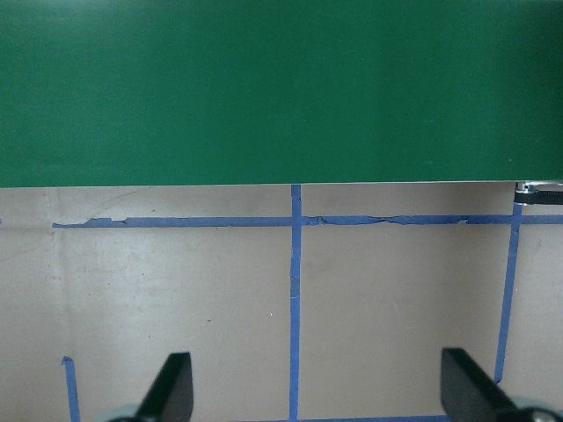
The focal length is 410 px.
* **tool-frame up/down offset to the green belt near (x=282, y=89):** 141 mm up
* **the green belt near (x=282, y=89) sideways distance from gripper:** 13 mm left
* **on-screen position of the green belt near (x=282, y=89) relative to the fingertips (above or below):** above
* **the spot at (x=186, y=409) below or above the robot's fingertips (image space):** below
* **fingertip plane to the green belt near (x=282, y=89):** 185 mm
